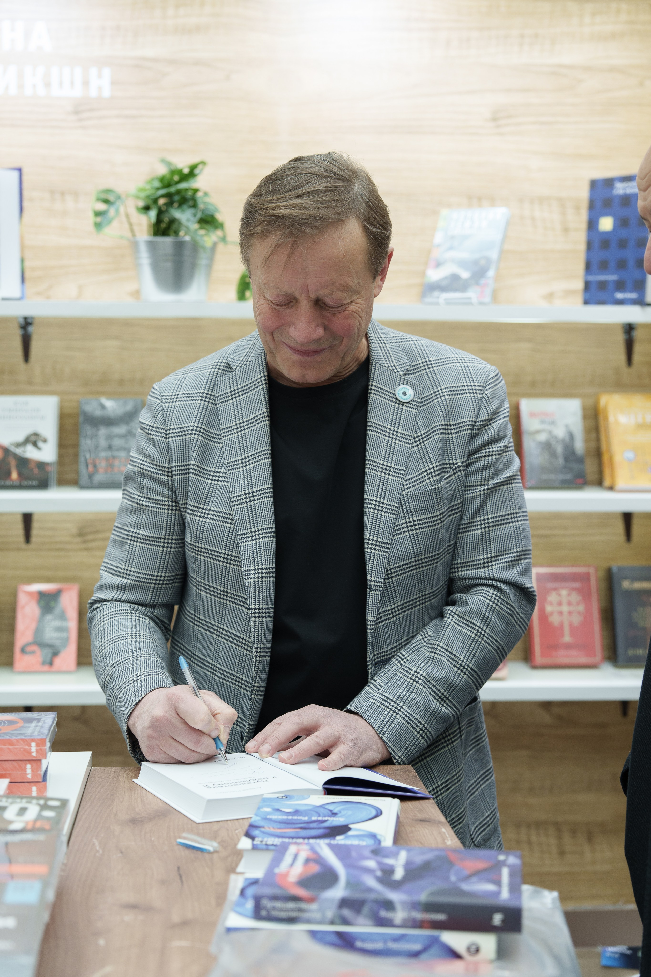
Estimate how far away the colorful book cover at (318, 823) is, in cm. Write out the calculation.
Opposite edges: (239, 840), (394, 840)
Real size ~ 16.7 cm
Apparent size = 394 - 239 = 155 px
Focal length ~ 1540 px
Depth = focal length * real size / apparent size = 1540 * 16.7 / 155 = 165.9 cm
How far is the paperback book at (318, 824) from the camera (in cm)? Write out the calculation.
Opposite edges: (238, 841), (394, 841)
Real size ~ 16.8 cm
Apparent size = 394 - 238 = 156 px
Depth = focal length * real size / apparent size = 1540 * 16.8 / 156 = 165.8 cm
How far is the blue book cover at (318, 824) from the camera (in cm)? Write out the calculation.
Opposite edges: (239, 839), (397, 826)
Real size ~ 17.1 cm
Apparent size = sqrt((397 - 239)**2 + (839 - 826)**2) = 159 px
Depth = focal length * real size / apparent size = 1540 * 17.1 / 159 = 165.6 cm
